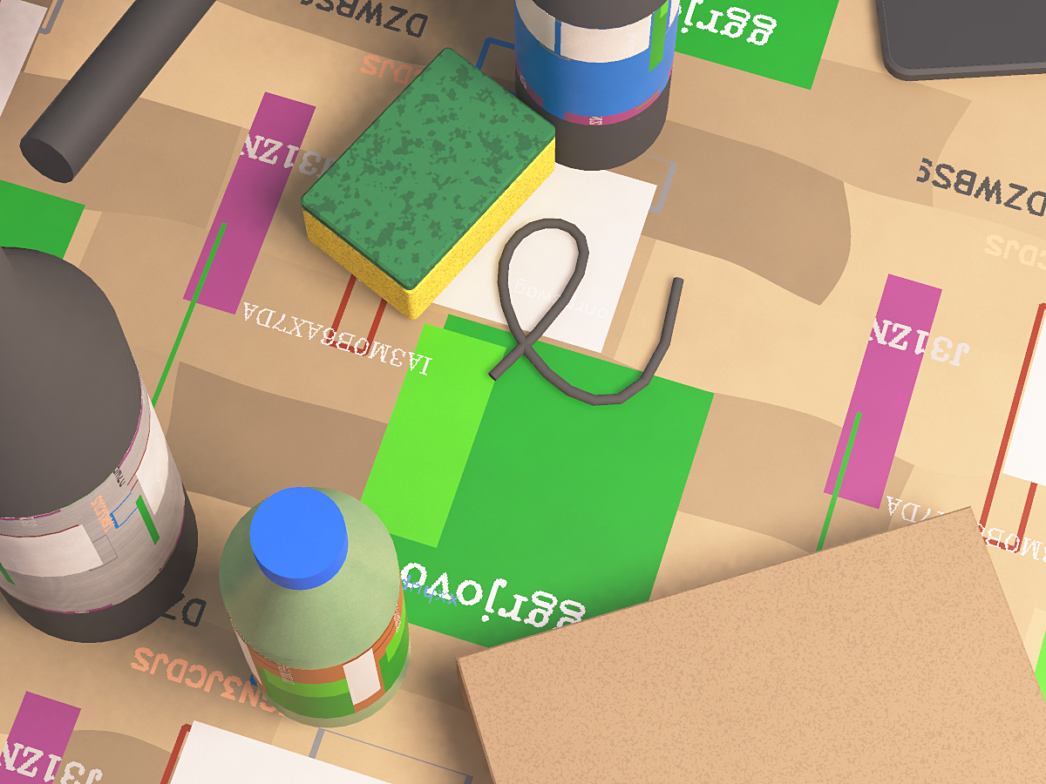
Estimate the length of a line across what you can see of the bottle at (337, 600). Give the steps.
True size ≈ 5.6 cm
Endpoints: (234, 630), (401, 582)
Size in the image = √((401 - 234)² + (630 - 582)²) = 174 px
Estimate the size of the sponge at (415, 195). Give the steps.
True size ≈ 9.1 cm
Endpoints: (348, 269), (511, 93)
Size in the image = √((511 - 348)² + (269 - 93)²) = 240 px
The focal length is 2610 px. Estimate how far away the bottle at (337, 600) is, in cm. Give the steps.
Depth = focal length · true size / size in the image = 2610 · 5.6 / 174 = 84.0 cm
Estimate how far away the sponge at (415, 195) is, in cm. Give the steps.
Depth = focal length · true size / size in the image = 2610 · 9.1 / 240 = 99.0 cm
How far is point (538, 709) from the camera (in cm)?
90.4
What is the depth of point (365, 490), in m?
0.969
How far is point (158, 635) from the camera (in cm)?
95.0
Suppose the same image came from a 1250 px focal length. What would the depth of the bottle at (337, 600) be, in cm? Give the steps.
Depth = focal length · true size / size in the image = 1250 · 5.6 / 174 = 40.2 cm
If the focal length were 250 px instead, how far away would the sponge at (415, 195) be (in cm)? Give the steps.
Depth = focal length · true size / size in the image = 250 · 9.1 / 240 = 9.5 cm
